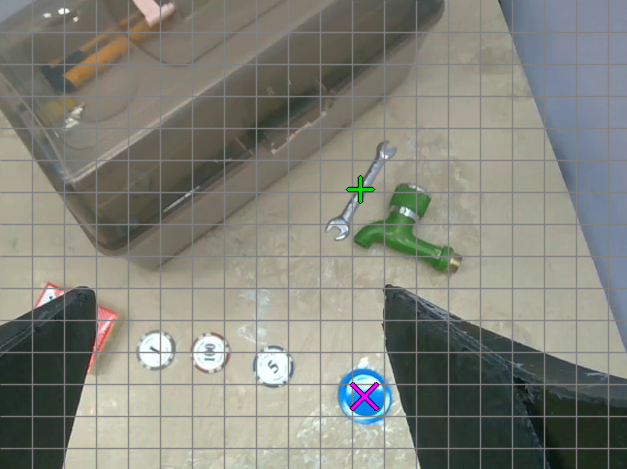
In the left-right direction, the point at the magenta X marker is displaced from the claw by 116 mm to the right.
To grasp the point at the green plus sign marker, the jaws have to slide right.
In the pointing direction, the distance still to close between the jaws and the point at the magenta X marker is 103 mm.
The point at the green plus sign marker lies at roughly 533 mm from the camera.
